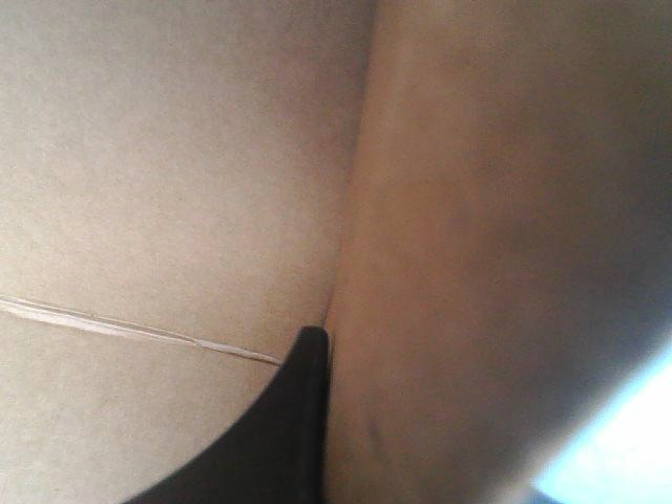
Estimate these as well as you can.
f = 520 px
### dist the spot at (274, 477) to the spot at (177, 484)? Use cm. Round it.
distance from the spot at (274, 477) to the spot at (177, 484) is roughly 1 cm

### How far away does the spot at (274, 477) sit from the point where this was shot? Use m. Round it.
The spot at (274, 477) sits 0.06 m from the camera.

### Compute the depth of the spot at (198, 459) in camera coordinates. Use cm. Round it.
Seen from the camera, the spot at (198, 459) lies at a depth of 7 cm.

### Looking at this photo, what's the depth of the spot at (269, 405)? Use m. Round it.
The range from the camera to the spot at (269, 405) is 0.08 m.

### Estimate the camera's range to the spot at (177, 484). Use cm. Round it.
Looking through the camera, the spot at (177, 484) is about 6 cm away.

